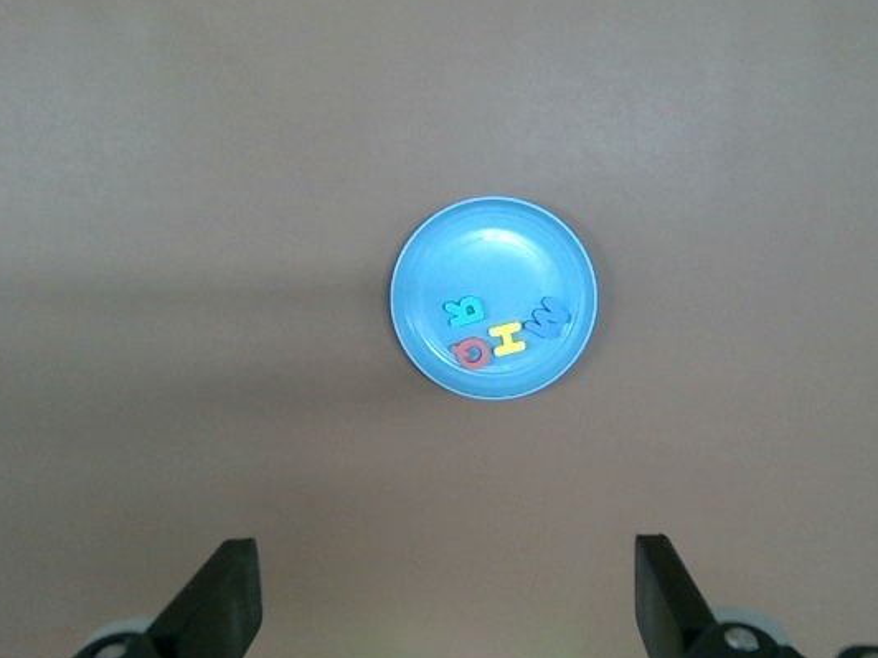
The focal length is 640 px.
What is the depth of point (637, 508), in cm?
67.5
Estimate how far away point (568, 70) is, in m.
0.596
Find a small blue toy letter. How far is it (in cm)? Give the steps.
Pixel: (550, 317)
Opposite edges: (537, 335), (560, 301)
Size in pixels = sqrt((560 - 537)^2 + (335 - 301)^2) = 41 px
True size: about 4.0 cm
Depth = focal length * true size / size in pixels = 640 * 4.0 / 41 = 62.4 cm
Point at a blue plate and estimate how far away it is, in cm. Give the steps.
Pixel: (492, 281)
Opposite edges: (391, 297), (596, 297)
Size in pixels = 596 - 391 = 205 px
True size: about 19.6 cm
Depth = focal length * true size / size in pixels = 640 * 19.6 / 205 = 61.2 cm
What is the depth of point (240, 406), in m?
0.659
